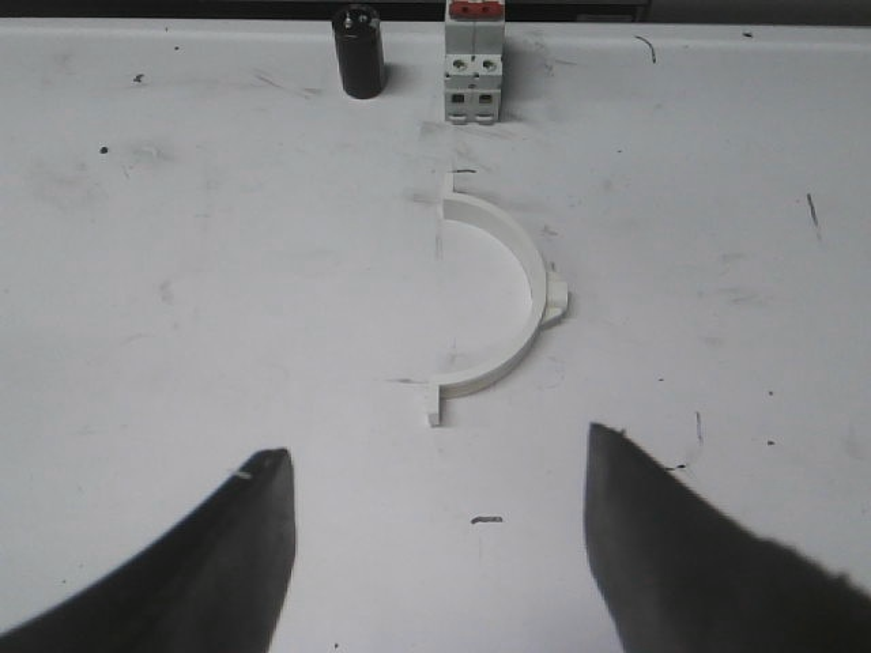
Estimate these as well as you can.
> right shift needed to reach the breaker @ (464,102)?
yes
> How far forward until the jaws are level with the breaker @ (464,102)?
0.35 metres
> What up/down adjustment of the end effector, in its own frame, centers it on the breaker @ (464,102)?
0.04 metres up
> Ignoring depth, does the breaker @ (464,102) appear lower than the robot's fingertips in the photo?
no
